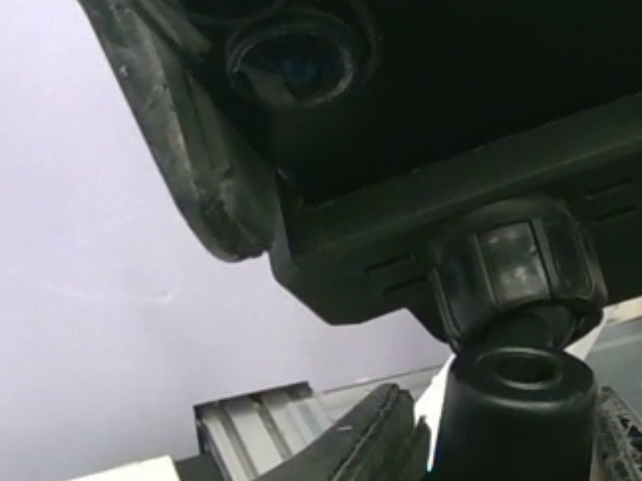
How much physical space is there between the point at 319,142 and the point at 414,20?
22 millimetres

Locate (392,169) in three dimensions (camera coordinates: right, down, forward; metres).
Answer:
(0.011, -0.010, 0.124)

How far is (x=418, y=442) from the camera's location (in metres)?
0.120

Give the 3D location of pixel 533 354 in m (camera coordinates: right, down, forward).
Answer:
(0.026, 0.014, 0.104)

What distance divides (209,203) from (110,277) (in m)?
0.569

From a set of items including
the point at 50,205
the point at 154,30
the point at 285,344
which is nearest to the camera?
the point at 154,30

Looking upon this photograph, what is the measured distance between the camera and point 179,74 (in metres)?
0.114

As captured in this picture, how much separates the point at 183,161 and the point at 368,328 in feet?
2.128

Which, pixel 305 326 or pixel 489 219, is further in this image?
pixel 305 326

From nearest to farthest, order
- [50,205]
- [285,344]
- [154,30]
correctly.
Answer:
[154,30], [50,205], [285,344]

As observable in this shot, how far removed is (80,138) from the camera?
2.044ft

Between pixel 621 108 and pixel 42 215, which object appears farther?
pixel 42 215

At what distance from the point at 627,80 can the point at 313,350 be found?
63.9 cm

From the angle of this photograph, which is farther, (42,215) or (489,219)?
(42,215)

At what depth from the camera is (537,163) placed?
0.383 ft

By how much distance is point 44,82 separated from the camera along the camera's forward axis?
60.4 cm

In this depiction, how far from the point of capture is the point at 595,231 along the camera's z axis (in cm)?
12.6

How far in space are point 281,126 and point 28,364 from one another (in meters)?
0.593

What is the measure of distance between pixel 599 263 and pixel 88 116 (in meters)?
0.530

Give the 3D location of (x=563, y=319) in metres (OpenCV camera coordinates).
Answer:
(0.033, 0.011, 0.115)

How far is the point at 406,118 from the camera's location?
0.117 metres

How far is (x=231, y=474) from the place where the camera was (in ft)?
2.175

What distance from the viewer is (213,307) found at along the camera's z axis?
0.699 m
